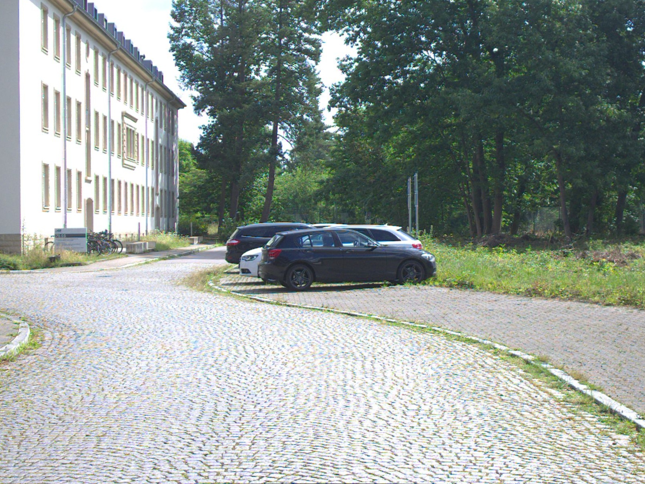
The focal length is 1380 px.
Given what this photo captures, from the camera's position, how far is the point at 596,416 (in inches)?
457

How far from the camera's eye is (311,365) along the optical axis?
15.0m

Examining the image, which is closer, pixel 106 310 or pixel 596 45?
pixel 106 310

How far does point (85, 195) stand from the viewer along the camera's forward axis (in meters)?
68.7

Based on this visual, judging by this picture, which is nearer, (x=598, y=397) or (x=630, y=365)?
(x=598, y=397)

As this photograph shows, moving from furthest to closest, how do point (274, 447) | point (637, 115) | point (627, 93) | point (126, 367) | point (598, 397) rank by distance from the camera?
point (627, 93) > point (637, 115) > point (126, 367) > point (598, 397) > point (274, 447)

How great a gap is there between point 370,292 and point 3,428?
70.4ft

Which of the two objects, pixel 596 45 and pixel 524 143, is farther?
pixel 524 143

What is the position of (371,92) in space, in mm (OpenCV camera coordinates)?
(2792, -8381, 78085)

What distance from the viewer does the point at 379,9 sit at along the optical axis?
7685 cm

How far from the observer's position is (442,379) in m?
13.9

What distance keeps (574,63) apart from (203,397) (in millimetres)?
58202

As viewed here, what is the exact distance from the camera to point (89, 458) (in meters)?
8.99

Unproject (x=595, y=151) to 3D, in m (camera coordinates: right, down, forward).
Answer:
(13.24, -4.36, 67.11)

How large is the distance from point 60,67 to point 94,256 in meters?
12.8

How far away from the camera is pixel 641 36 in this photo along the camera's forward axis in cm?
7380

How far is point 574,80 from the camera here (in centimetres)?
6762

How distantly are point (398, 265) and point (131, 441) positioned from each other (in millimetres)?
23198

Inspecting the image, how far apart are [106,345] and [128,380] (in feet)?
13.9

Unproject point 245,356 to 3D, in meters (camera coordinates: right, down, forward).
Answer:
(-0.88, 1.31, 15.92)

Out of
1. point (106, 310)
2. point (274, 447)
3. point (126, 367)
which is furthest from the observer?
point (106, 310)

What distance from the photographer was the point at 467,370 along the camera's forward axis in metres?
14.9

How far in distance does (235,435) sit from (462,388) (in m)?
3.83
